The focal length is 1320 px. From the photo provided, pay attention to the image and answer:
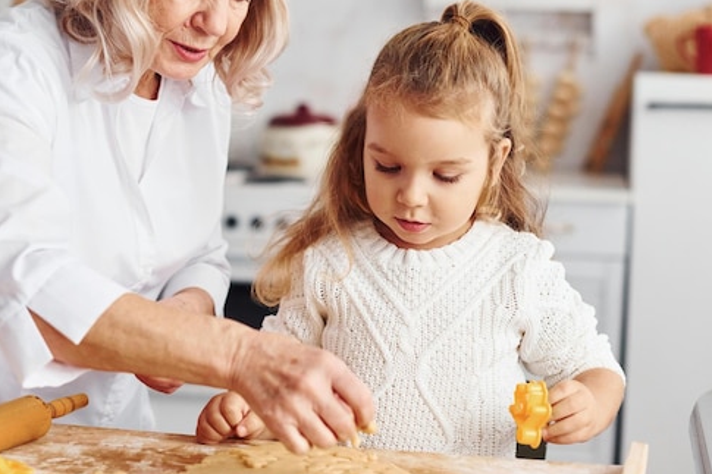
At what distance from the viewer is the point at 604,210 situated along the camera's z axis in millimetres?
3307

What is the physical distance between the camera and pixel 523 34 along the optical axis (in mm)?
3791

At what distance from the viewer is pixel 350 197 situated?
1702 mm

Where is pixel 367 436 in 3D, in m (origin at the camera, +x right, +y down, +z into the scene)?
(0.01, 0.24, 1.58)

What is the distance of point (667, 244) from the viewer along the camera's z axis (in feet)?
10.8

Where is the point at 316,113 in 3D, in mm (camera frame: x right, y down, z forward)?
(-114, -356, 3799)

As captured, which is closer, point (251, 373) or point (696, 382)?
point (251, 373)

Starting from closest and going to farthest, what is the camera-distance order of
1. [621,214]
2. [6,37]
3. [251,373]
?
[251,373], [6,37], [621,214]

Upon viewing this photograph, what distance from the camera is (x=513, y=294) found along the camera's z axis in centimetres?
159

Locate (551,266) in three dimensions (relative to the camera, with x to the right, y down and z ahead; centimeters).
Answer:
(24, 4, 162)

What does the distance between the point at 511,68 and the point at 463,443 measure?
468 millimetres

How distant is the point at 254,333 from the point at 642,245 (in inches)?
86.9

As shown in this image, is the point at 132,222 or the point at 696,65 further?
the point at 696,65

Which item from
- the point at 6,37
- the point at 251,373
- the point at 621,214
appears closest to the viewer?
the point at 251,373

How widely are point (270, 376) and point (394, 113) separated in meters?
0.44

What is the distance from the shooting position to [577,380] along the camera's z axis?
156 centimetres

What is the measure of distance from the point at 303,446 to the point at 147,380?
415 mm

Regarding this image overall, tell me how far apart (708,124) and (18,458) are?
2.35 m

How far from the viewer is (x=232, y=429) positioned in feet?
4.69

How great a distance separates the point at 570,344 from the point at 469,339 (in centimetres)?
12

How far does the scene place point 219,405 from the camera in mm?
1427

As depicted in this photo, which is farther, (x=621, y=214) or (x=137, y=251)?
(x=621, y=214)

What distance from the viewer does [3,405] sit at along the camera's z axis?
53.7 inches
